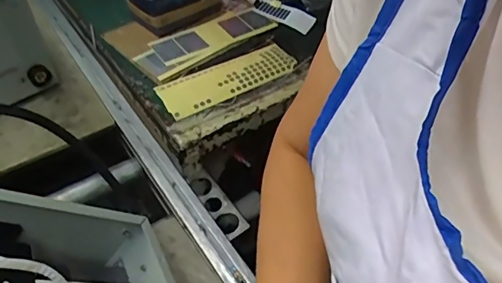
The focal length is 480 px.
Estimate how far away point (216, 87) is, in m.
0.933
